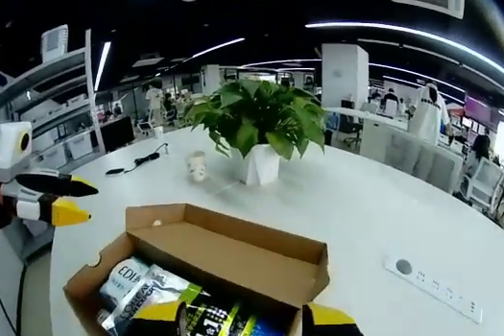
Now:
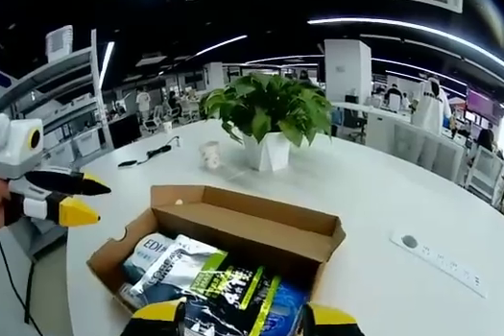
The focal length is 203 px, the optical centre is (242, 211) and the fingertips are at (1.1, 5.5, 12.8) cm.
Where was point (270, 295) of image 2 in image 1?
out of view
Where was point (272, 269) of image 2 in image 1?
[248, 307]
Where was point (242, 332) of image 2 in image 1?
out of view
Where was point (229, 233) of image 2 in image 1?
[203, 267]
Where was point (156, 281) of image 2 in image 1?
[127, 316]
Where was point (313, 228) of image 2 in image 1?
[298, 255]
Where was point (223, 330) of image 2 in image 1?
out of view
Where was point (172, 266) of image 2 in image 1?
[143, 300]
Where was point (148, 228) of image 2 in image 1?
[123, 252]
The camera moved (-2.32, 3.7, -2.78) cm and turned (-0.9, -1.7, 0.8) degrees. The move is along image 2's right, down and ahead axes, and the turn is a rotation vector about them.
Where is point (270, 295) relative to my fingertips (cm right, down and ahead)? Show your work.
In image 1: out of view, so can't triangulate
Depth ~ 21.2 cm
Right of the camera ~ 3.1 cm
Down from the camera ~ 9.4 cm
From the fingertips = (right, down, depth) - fingertips = (3.1, 9.4, 21.2) - (1.1, 5.5, 12.8) = (2.0, 3.9, 8.4) cm
Would the fingertips close on that exact spot? no
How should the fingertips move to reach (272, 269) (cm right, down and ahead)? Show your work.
In image 1: (248, 307)
Lens distortion: too large to triangulate
Depth ~ 24.6 cm
Right of the camera ~ 3.7 cm
Down from the camera ~ 7.3 cm
From the fingertips = (right, down, depth) - fingertips = (3.7, 7.3, 24.6) - (1.1, 5.5, 12.8) = (2.6, 1.8, 11.8) cm
Would the fingertips close on that exact spot? no
